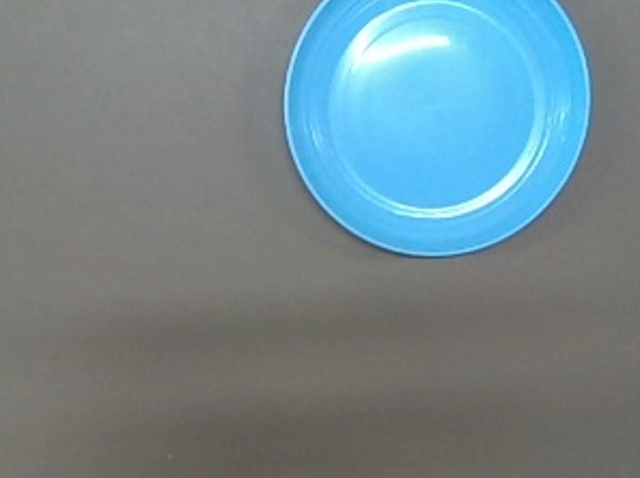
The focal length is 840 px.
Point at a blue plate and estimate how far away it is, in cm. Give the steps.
Position in the image: (436, 100)
Edges: (283, 102), (591, 102)
Span in the image = 591 - 283 = 308 px
True span ~ 19.9 cm
Depth = focal length * true span / span in the image = 840 * 19.9 / 308 = 54.3 cm
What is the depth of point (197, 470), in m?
0.611
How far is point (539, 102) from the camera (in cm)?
55.3
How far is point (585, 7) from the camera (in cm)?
55.1
